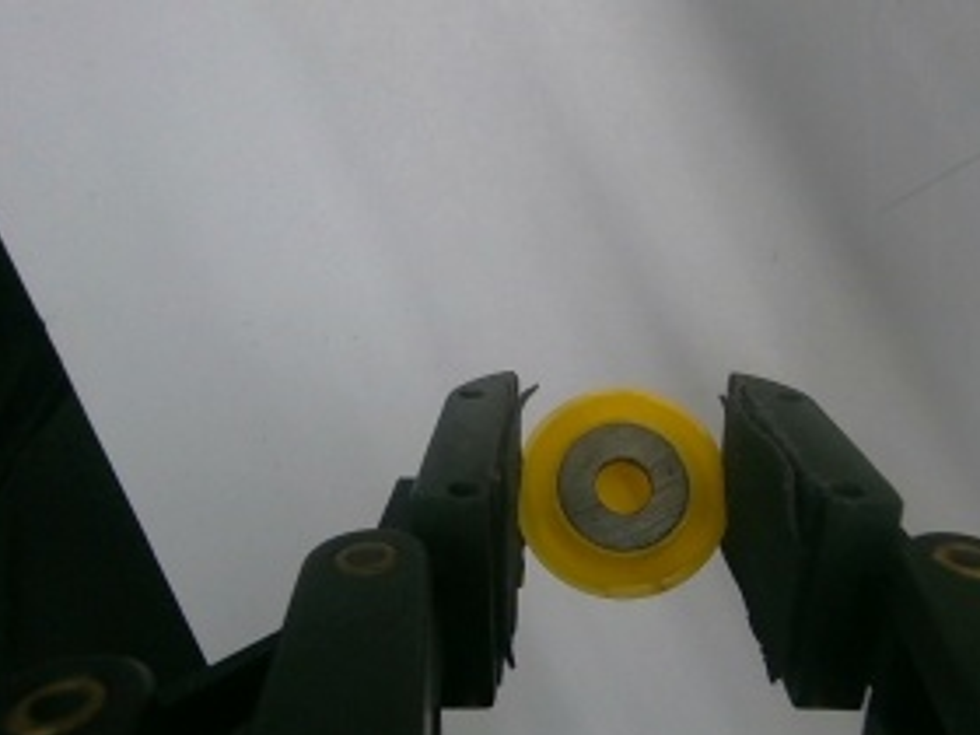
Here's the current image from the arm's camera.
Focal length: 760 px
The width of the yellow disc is 2.3 cm.
